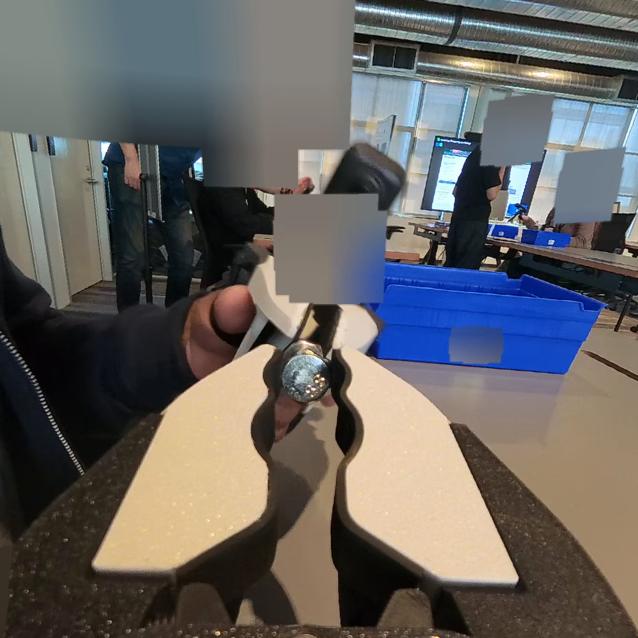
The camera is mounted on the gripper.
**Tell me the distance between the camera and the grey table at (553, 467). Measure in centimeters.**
34.6 centimeters.

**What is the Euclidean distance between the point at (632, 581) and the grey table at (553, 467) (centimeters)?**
11.6 centimeters.

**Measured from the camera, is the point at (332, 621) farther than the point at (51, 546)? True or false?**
True.

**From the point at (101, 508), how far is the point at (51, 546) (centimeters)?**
0.9 centimeters.

